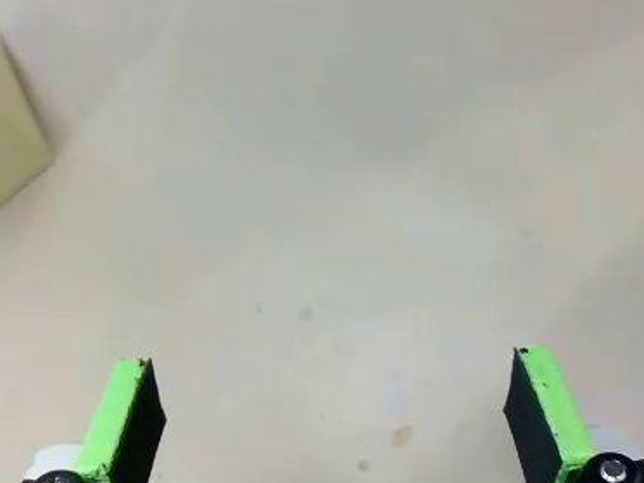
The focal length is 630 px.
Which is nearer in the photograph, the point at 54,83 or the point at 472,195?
the point at 472,195

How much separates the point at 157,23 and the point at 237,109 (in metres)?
0.106

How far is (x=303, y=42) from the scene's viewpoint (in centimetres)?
38.3

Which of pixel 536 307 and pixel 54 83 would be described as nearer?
pixel 536 307

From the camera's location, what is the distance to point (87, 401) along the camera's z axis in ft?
1.087

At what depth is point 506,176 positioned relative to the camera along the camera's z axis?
0.326 meters

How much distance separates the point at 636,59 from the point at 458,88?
0.112 metres

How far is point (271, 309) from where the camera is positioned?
32.8 cm

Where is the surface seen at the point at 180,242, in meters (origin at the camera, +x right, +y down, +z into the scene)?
(-0.081, 0.001, 0.353)

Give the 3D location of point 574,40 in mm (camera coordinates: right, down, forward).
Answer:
(153, -119, 345)

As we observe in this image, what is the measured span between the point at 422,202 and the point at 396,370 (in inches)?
3.52

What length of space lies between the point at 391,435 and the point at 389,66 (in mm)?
210

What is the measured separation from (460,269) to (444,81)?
114 millimetres

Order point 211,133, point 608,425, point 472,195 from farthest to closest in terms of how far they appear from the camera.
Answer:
1. point 211,133
2. point 472,195
3. point 608,425

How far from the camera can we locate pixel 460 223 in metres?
0.323

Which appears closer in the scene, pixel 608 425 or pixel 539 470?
pixel 539 470

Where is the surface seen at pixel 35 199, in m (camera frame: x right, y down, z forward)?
(-0.190, -0.027, 0.388)

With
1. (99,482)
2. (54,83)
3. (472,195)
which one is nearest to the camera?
(99,482)

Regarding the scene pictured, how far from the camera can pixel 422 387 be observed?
11.76 inches

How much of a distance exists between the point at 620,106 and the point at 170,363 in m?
0.289

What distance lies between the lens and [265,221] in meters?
0.346

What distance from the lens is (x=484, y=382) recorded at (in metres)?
0.293

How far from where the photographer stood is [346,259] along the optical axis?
0.329 m
